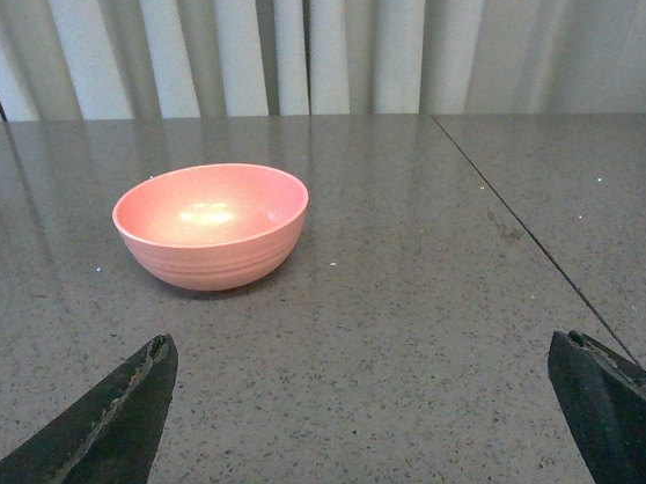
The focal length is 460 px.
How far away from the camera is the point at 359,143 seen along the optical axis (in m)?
0.590

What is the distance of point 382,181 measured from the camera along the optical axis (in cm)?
48.0

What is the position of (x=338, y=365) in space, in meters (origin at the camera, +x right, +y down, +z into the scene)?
(0.009, 0.068, 0.255)

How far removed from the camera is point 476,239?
37.7cm

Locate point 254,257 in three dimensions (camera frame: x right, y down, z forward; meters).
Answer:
(-0.042, 0.009, 0.278)

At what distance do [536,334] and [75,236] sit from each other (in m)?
0.354

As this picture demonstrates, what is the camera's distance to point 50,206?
1.410ft

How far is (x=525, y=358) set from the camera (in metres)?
0.260

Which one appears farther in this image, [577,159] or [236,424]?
[577,159]

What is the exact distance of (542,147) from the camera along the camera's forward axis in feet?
1.883

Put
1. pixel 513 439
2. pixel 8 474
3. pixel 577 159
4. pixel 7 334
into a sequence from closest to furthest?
pixel 8 474, pixel 513 439, pixel 7 334, pixel 577 159

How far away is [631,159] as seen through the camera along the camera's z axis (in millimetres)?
533

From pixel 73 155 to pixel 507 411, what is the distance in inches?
21.42

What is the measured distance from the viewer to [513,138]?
1.980ft

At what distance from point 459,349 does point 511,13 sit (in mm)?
581

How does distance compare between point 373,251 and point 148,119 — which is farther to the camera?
point 148,119

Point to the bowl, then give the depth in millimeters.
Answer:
[212,225], 380 millimeters

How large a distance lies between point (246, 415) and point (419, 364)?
0.098 meters
